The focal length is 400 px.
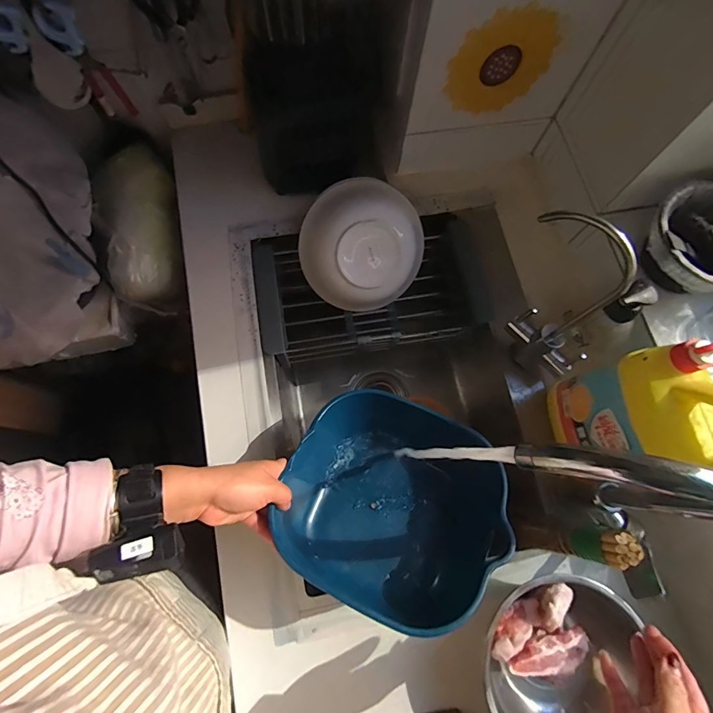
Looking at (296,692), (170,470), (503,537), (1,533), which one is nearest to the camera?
(1,533)

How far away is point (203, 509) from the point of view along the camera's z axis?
1.278ft

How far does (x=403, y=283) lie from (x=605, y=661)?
1.789 ft

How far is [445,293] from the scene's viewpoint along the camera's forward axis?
726 millimetres

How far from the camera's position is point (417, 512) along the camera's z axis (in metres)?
0.526

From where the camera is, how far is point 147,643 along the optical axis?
0.324 m

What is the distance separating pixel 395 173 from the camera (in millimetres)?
659

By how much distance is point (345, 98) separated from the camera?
56.5 cm

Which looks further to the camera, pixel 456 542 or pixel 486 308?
pixel 486 308

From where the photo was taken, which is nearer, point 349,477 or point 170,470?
point 170,470

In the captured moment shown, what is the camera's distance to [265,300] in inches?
25.44

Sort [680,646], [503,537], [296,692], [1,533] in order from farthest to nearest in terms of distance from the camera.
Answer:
[680,646] → [296,692] → [503,537] → [1,533]

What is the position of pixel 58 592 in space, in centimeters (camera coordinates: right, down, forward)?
(-21.1, 16.8, 28.2)

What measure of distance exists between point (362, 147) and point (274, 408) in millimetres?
439

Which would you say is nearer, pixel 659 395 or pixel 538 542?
pixel 659 395

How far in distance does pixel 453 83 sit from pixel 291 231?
1.052ft

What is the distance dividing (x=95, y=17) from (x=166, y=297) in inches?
16.20

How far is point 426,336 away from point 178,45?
562 mm

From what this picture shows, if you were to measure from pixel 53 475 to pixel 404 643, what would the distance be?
458mm

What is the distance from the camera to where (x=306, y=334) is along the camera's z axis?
717 millimetres

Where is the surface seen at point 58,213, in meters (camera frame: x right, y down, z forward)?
(-0.462, -0.223, 0.617)

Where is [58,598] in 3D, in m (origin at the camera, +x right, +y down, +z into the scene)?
(-0.209, 0.169, 0.278)

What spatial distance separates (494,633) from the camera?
1.544ft
